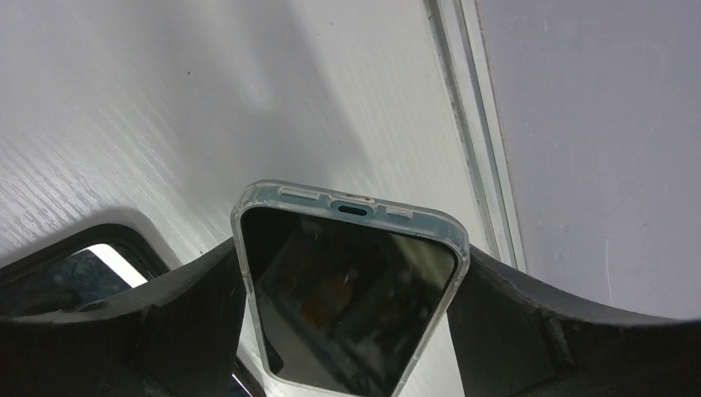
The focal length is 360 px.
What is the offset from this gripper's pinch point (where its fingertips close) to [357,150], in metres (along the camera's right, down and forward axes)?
(0.006, -0.042, 0.038)

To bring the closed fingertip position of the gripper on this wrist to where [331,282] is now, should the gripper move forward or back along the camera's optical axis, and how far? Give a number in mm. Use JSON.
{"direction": "back", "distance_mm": 43}

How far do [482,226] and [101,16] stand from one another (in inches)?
9.32

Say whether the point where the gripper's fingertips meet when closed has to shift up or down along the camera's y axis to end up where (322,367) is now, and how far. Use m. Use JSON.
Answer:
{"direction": "down", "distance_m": 0.047}

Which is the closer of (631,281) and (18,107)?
(18,107)

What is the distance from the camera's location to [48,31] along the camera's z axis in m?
0.120

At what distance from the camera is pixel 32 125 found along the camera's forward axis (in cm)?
12.7

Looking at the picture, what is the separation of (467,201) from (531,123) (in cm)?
6.9

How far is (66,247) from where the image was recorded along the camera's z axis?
0.450ft

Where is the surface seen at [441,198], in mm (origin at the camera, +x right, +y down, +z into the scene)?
(58, -1, 225)

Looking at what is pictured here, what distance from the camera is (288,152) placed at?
0.564ft

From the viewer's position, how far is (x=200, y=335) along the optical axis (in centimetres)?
9.2

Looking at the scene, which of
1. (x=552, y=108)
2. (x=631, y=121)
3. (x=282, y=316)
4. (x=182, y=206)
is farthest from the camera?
(x=552, y=108)

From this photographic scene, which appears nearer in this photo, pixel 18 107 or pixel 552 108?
pixel 18 107

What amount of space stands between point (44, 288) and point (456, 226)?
6.18 inches

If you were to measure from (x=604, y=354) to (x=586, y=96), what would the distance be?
18.8 cm

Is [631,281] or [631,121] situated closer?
[631,121]

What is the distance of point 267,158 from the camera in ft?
0.553

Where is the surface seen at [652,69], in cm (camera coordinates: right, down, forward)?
(13.7, -5.9, 16.0)

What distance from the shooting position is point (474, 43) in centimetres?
20.8

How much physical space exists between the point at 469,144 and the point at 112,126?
0.619ft

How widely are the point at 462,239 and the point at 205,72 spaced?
0.391ft

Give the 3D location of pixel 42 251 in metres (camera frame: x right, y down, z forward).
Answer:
(-0.118, 0.020, 0.136)

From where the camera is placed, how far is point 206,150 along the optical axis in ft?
0.511

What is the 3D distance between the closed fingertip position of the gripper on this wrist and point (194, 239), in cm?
7.3

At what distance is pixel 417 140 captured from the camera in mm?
201

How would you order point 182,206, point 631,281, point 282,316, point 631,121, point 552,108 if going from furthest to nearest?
1. point 631,281
2. point 552,108
3. point 631,121
4. point 182,206
5. point 282,316
